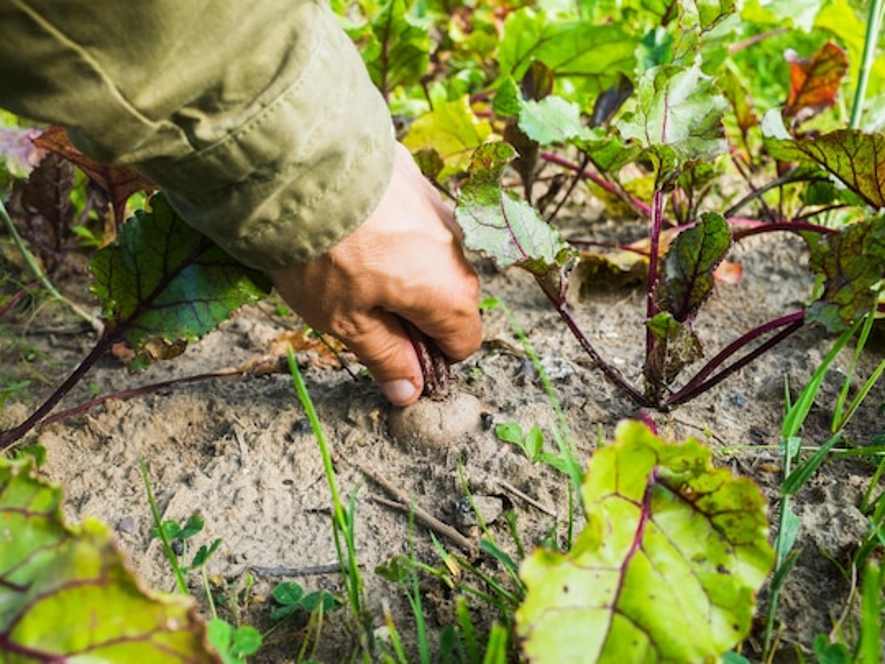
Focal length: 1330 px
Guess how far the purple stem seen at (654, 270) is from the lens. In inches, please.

26.4

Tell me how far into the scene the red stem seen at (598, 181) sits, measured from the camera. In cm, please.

82.1

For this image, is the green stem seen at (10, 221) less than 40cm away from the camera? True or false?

False.

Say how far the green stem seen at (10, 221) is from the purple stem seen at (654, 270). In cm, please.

34.7

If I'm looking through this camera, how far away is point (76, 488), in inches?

25.5

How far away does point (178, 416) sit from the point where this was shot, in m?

0.690

